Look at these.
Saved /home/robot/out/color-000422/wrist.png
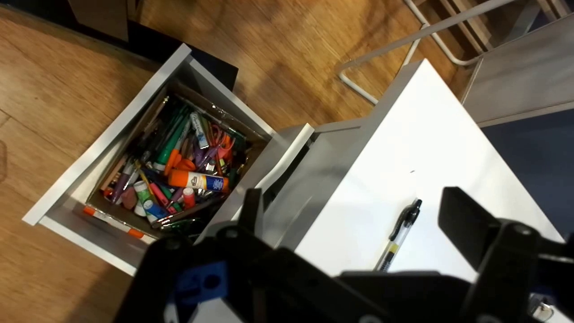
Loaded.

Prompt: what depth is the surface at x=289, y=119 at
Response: ~108.6 cm

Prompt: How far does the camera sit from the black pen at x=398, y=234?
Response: ~33.5 cm

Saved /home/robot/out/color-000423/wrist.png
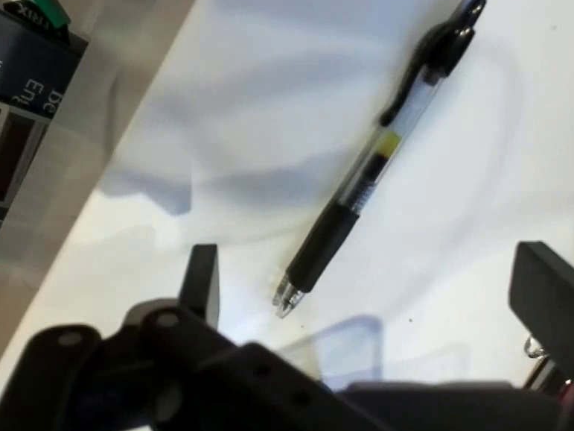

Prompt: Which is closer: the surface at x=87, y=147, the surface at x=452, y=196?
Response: the surface at x=87, y=147

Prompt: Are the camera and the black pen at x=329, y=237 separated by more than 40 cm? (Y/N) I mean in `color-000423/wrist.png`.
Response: N

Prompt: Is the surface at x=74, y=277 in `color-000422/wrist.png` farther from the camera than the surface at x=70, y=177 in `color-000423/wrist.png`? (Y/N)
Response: Y

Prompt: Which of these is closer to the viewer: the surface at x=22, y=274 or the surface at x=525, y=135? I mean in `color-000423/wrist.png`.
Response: the surface at x=22, y=274

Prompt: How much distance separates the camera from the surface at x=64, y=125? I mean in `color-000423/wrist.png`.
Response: ~27.0 cm

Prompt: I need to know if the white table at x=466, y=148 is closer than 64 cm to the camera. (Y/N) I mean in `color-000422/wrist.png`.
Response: Y

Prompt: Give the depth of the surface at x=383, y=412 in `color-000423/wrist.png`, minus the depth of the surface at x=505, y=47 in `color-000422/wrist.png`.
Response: -111.8 cm

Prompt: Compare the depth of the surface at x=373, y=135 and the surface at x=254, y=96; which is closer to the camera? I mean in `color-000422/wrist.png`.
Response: the surface at x=373, y=135

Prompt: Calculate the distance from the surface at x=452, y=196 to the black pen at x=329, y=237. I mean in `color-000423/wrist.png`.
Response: ~7.0 cm

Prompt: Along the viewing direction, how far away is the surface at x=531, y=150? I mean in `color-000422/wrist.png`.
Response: ~108.2 cm

